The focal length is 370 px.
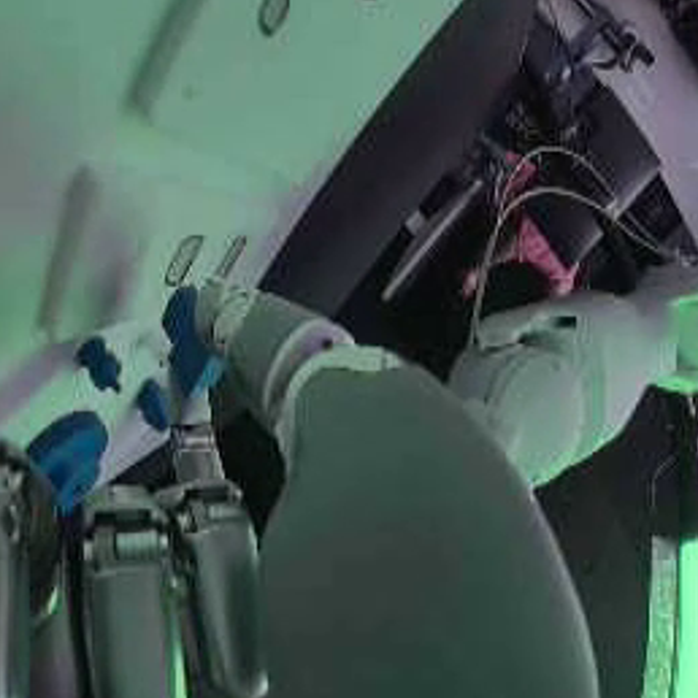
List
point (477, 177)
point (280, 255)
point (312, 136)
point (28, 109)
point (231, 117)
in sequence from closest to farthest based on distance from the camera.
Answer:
point (28, 109), point (231, 117), point (312, 136), point (280, 255), point (477, 177)

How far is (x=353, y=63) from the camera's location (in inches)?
6.09

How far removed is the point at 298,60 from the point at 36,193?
0.094 m

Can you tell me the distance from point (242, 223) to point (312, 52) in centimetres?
7.3

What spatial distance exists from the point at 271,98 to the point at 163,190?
4.9cm

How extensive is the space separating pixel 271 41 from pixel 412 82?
16.0 centimetres

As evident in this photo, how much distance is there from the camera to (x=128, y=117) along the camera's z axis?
0.084 metres

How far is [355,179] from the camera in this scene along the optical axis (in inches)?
11.12

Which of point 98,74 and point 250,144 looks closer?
point 98,74

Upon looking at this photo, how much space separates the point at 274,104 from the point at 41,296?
9.9 cm

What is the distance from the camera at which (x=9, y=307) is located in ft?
0.261

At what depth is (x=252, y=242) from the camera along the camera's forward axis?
197mm

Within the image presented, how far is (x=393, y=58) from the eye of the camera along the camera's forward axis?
182 mm

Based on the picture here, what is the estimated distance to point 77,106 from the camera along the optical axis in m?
0.068

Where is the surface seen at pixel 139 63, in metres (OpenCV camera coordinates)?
(-0.049, -0.062, 0.077)

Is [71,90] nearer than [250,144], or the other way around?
[71,90]

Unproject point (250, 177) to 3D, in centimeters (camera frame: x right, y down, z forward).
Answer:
(-4.1, -6.2, 15.5)

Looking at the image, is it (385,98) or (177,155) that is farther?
(385,98)

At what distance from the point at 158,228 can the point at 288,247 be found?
0.145m

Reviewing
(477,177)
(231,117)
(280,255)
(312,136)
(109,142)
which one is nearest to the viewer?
(109,142)

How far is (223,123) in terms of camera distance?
0.373 ft

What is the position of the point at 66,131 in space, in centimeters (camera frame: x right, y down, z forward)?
(-6.5, -4.8, 6.9)

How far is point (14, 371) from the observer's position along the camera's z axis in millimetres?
94
